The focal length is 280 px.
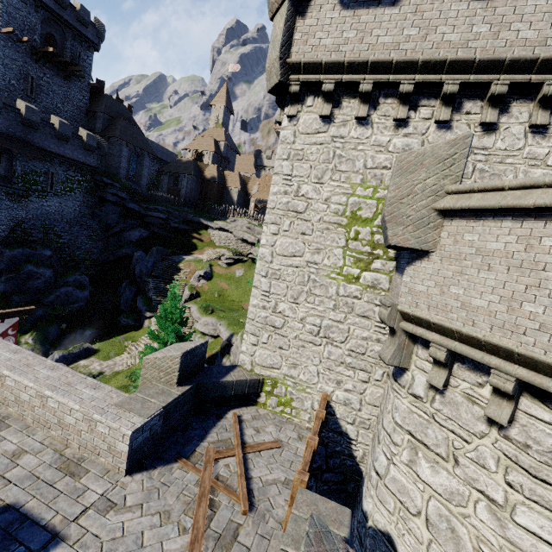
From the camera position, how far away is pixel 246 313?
88.6 ft

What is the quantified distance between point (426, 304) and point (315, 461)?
5.73 meters

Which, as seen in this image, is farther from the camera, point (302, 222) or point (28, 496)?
point (302, 222)

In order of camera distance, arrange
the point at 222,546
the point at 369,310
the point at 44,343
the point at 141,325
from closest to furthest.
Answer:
the point at 222,546, the point at 369,310, the point at 44,343, the point at 141,325

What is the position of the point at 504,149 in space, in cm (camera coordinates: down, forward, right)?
(-304, 665, 552)

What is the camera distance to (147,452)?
6340mm

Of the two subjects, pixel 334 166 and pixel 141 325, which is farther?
pixel 141 325

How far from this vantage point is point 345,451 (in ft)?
27.0

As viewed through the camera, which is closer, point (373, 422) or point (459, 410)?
point (459, 410)

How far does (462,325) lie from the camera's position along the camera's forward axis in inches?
190

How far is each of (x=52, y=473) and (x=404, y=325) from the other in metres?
7.83

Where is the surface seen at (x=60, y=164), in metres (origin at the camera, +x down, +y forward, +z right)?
(-12.37, 30.56, -23.83)

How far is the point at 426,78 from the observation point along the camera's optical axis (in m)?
6.81

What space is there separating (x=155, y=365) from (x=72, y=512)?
3.24m

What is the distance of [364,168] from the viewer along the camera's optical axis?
7.66 m

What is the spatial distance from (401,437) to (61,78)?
4873 centimetres

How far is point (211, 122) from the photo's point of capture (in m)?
58.4

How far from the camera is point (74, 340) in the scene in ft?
90.4

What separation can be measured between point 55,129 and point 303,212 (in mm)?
34438

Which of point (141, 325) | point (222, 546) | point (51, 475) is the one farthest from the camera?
point (141, 325)

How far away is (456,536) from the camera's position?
195 inches

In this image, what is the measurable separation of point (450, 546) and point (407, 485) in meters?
1.04

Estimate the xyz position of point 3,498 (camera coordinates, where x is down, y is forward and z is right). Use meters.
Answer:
(3.99, 4.94, -4.87)
